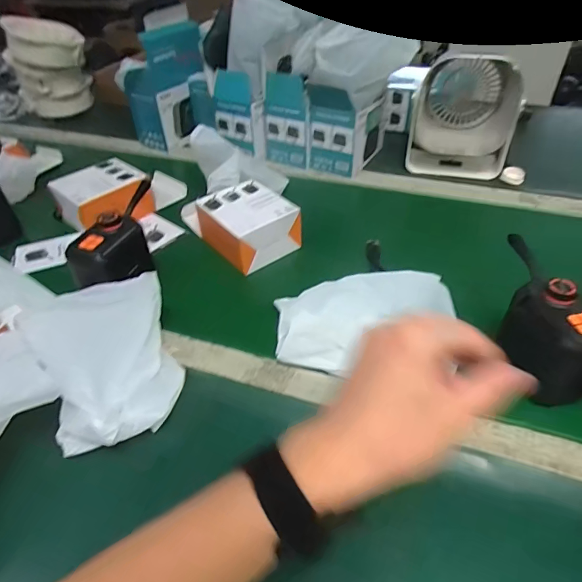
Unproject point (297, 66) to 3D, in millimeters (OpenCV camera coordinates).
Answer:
(10, -366, 688)

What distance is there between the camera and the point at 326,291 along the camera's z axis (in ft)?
1.52

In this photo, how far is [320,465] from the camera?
0.706ft

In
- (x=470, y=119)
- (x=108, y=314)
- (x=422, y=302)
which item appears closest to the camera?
(x=108, y=314)

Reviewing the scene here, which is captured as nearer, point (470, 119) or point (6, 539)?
point (6, 539)

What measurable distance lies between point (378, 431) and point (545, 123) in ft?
3.61

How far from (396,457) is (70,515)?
283 millimetres

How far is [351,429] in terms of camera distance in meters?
0.22

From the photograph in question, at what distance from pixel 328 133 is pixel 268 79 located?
131mm

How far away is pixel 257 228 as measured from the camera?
0.53m

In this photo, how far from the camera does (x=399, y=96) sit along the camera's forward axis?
32.45 inches

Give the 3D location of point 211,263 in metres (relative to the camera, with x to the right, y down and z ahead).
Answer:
(-0.105, -0.036, 0.560)

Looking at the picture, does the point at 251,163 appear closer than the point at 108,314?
No

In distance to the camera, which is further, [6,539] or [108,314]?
[108,314]

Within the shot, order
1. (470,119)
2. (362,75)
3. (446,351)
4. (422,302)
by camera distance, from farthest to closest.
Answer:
(470,119) → (362,75) → (422,302) → (446,351)

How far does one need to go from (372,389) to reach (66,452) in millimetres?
280

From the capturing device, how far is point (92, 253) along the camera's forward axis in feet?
1.49

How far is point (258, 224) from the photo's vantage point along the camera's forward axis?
53.1 centimetres

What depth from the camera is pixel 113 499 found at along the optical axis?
0.36 m

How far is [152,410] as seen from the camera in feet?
1.24

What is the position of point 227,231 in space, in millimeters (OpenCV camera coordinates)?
(-80, -75, 529)

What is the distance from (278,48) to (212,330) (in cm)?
47.1

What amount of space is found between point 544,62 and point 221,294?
2.14m
